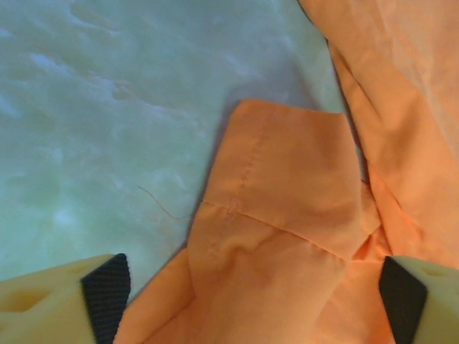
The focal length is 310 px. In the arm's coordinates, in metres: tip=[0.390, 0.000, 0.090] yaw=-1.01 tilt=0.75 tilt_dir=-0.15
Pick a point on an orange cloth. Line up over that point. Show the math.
Orange cloth: at (278, 265)
Where the gripper would land: (178, 215)
Gap right in the picture: about 0.032 m
Gap up in the picture: about -0.017 m
Picture right, in the arm's axes = (cos(yaw), sin(yaw)) = (cos(-1.01), sin(-1.01)) = (0.532, -0.847)
Picture up, in the arm's axes = (-sin(yaw), cos(yaw)) = (0.847, 0.532)
Move = gap right * picture right + gap up * picture up = 0.032 * (0.532, -0.847) + (-0.017) * (0.847, 0.532) = (0.003, -0.036) m
New position = tip + move = (0.390, 0.000) + (0.003, -0.036) = (0.393, -0.036) m
Distance to move = sqrt(0.003^2 + (-0.036)^2) = 0.036 m
Already lined up (within 0.02 m)? 0.036 >= 0.02, so no
